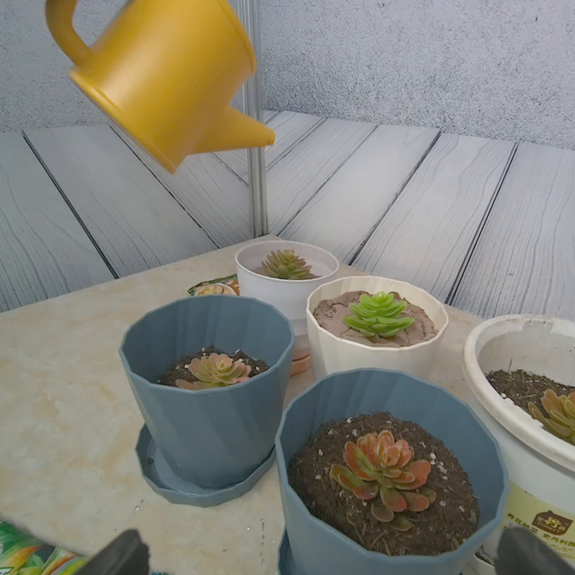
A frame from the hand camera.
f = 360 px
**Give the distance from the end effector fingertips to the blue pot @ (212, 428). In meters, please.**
I estimate 0.193 m.

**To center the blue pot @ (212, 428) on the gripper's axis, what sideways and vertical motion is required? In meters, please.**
You'd move 0.085 m left and 0.094 m down.

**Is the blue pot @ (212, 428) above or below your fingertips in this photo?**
In the photo, the blue pot @ (212, 428) is above the fingertips.

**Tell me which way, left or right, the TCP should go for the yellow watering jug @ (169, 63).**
left

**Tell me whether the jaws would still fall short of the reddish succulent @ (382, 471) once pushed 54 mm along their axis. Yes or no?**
yes

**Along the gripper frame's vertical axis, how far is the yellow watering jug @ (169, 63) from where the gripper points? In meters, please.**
It's 0.126 m up in the gripper's frame.

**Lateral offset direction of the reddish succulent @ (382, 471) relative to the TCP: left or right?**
The reddish succulent @ (382, 471)? right.

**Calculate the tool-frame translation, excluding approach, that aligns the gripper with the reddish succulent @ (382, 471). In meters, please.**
You'd move 0.033 m right and 0.086 m down.

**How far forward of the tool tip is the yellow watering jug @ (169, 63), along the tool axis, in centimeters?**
Roughly 22.5 cm.

